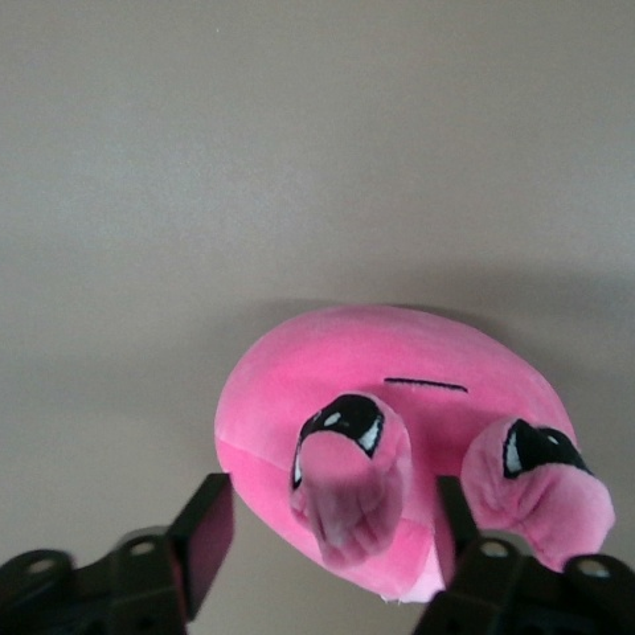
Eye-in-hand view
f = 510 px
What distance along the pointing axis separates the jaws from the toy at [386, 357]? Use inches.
2.2 in

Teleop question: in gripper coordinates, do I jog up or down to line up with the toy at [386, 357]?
up

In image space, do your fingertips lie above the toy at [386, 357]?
no

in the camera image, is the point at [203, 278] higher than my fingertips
yes

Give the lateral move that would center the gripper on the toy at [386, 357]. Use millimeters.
20 mm to the right

